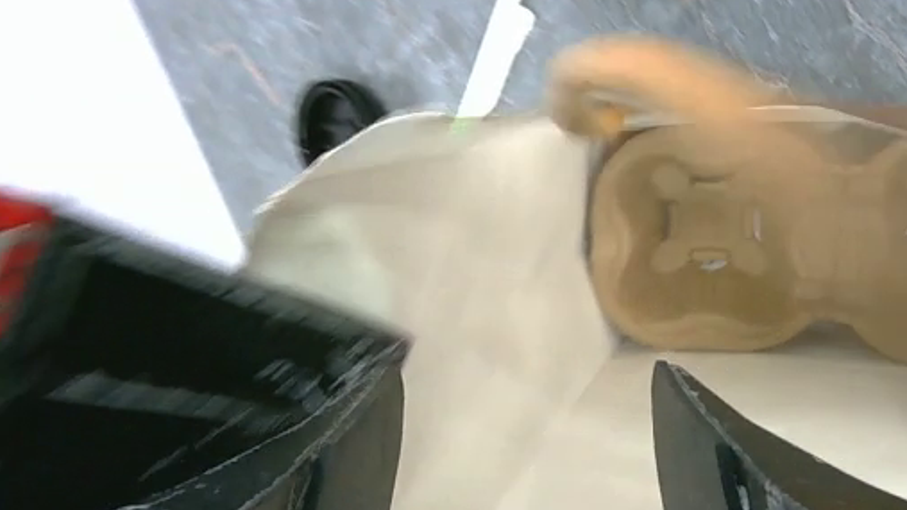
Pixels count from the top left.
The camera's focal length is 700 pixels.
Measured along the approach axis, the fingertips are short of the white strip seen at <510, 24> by 34 cm.
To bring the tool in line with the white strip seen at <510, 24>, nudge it left.
